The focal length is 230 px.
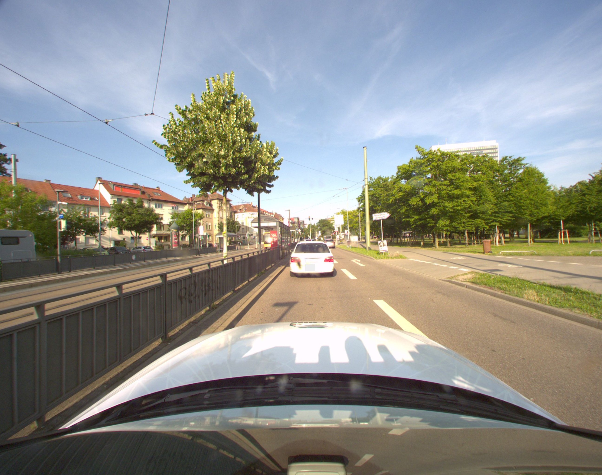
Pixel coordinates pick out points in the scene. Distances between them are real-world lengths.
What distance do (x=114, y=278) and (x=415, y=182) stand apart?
22.6m

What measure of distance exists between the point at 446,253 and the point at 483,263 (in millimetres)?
5770

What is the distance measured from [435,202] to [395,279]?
1503 centimetres

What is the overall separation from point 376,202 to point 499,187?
18297 mm

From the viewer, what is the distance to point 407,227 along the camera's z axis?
30402 mm

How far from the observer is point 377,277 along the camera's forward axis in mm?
9003

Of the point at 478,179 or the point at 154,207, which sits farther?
the point at 154,207

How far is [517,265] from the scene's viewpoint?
9610 mm

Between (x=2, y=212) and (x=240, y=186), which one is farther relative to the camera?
(x=2, y=212)

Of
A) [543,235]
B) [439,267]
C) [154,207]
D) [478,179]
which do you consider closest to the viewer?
[439,267]

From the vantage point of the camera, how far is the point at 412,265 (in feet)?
39.5

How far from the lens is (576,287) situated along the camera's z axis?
567cm

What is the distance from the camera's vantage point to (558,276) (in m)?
7.15

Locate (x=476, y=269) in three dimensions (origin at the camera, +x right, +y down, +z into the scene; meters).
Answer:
(7.19, 1.37, 9.47)

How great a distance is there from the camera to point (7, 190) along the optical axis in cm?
1964

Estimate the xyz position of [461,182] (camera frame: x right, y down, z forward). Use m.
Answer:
(13.22, -4.49, 19.10)

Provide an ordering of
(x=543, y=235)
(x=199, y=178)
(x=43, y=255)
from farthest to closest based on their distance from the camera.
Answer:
(x=543, y=235)
(x=43, y=255)
(x=199, y=178)

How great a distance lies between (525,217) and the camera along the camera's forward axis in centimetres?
2148

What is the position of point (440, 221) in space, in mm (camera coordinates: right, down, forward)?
(11828, -1236, 19783)

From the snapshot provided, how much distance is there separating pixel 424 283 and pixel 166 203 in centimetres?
6743

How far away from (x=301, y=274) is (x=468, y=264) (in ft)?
26.5

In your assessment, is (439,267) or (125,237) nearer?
(439,267)

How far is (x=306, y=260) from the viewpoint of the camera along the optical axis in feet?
27.8
